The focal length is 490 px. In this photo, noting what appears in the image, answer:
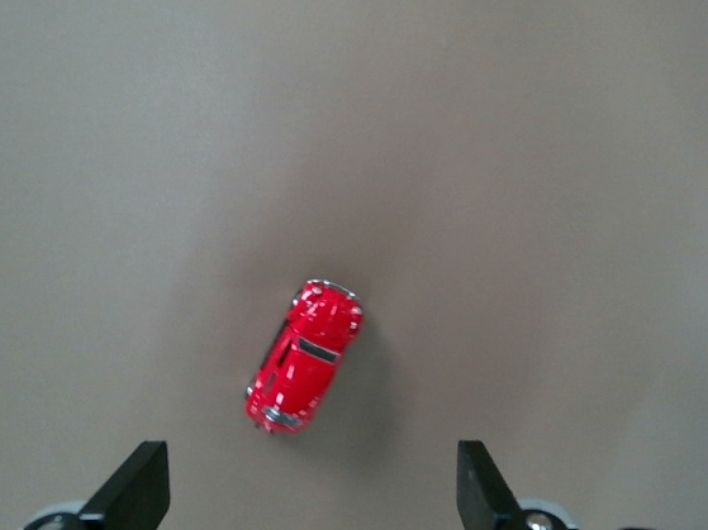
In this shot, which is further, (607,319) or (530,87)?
(607,319)

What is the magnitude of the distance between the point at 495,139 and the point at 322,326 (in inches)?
7.31

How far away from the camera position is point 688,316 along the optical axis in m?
0.418

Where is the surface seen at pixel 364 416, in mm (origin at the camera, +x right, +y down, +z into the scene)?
(7, 114, 368)

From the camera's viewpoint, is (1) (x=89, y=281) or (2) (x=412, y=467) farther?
(2) (x=412, y=467)

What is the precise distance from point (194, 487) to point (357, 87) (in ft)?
0.994

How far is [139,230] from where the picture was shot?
313mm

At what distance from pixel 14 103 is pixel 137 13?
9.1cm

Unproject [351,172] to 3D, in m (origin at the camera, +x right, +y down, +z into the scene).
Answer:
(-0.002, -0.063, 0.338)

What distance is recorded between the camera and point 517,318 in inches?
15.07

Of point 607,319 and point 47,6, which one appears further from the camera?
point 607,319

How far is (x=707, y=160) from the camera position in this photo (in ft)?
1.306

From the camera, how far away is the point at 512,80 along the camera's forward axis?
0.352 metres

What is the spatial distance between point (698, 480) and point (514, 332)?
0.244m

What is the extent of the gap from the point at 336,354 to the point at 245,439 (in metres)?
0.107

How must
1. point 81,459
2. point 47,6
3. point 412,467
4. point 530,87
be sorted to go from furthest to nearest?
point 412,467
point 530,87
point 81,459
point 47,6

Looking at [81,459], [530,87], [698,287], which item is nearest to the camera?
[81,459]

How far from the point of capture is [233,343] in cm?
33.8

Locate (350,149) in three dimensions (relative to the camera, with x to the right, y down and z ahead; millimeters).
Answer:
(-3, -79, 335)

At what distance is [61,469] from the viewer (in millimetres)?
325

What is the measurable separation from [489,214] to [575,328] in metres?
0.122

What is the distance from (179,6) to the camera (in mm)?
299

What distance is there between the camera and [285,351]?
0.298 metres
